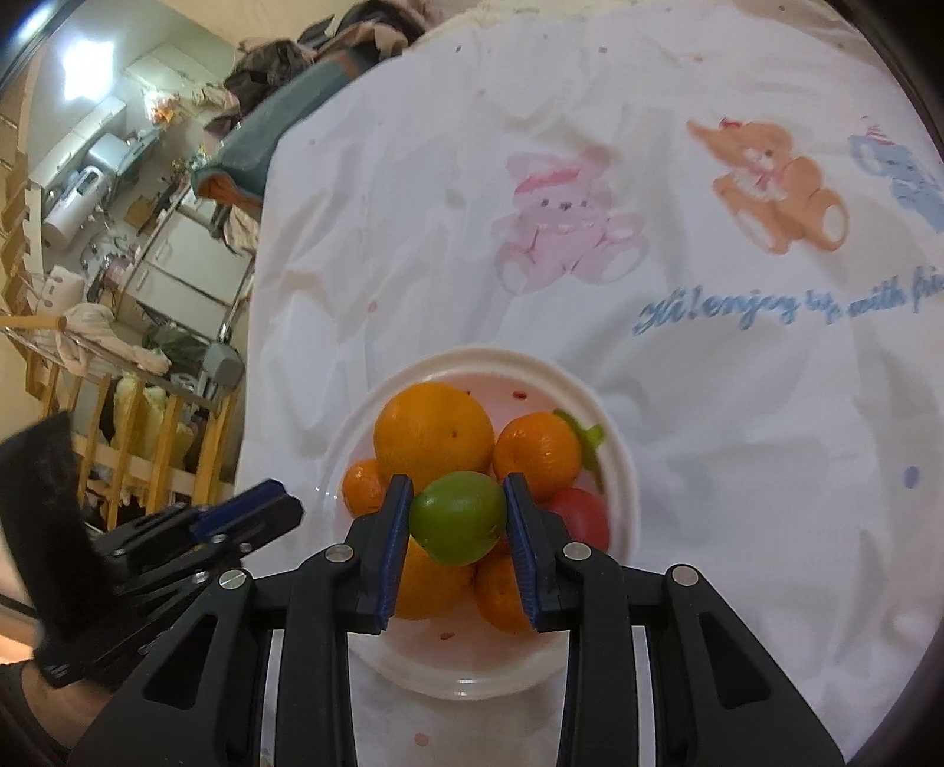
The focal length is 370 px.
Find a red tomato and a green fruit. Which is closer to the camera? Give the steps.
Red tomato: pixel (582, 510), depth ≈ 14.0 cm
Green fruit: pixel (457, 517), depth ≈ 10.5 cm
Depths: 10.5 < 14.0
Closer to the camera: green fruit
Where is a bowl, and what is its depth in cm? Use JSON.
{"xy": [454, 656], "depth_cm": 15.8}
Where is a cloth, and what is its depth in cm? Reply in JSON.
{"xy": [759, 342], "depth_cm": 12.7}
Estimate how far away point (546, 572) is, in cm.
7.2
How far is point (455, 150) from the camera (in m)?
0.31
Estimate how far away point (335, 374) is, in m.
0.28
